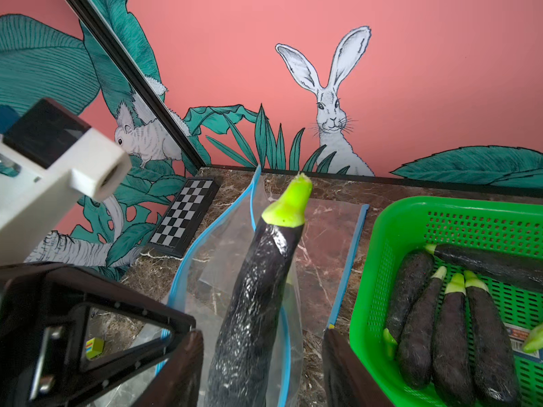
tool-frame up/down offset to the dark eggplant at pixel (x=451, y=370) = down by 19.1 cm
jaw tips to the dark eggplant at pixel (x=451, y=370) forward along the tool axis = 10.0 cm
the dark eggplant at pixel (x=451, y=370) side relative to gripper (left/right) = right
